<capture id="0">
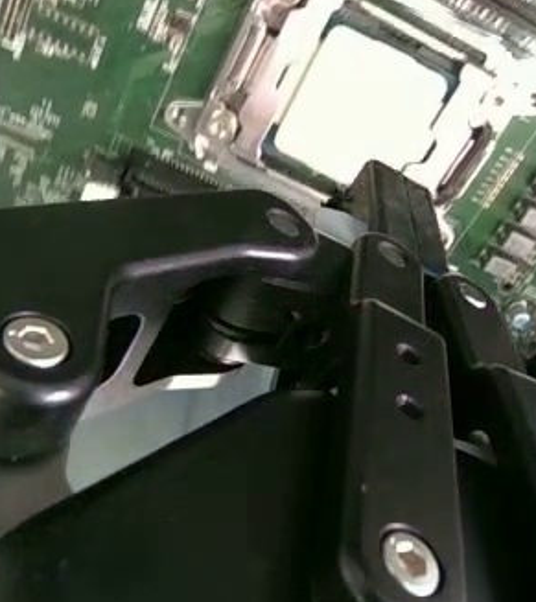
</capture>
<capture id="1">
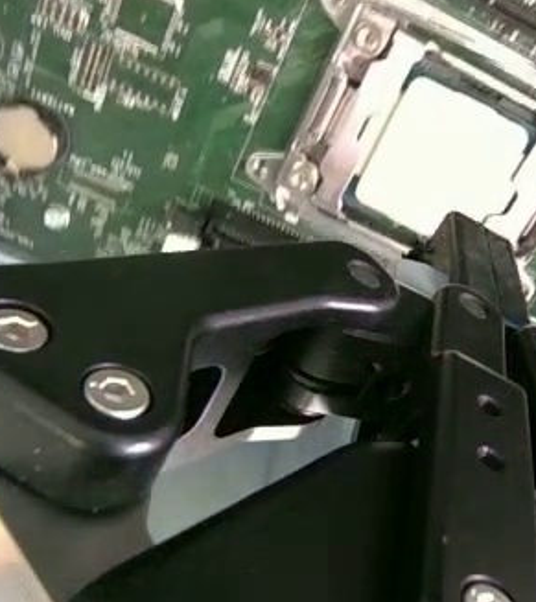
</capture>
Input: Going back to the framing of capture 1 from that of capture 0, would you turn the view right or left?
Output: left
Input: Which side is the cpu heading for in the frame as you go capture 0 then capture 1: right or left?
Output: right
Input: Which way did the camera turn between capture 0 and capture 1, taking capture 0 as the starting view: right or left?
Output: left
